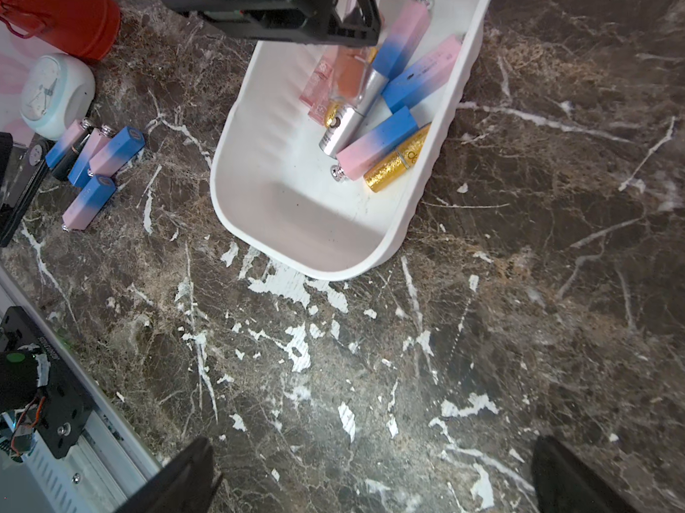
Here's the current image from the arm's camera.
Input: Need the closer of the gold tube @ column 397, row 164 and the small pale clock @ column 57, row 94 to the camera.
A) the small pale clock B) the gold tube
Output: B
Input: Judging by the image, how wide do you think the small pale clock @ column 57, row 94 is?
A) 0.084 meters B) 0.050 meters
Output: A
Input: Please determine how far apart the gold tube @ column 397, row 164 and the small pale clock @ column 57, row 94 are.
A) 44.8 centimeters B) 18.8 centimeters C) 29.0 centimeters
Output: A
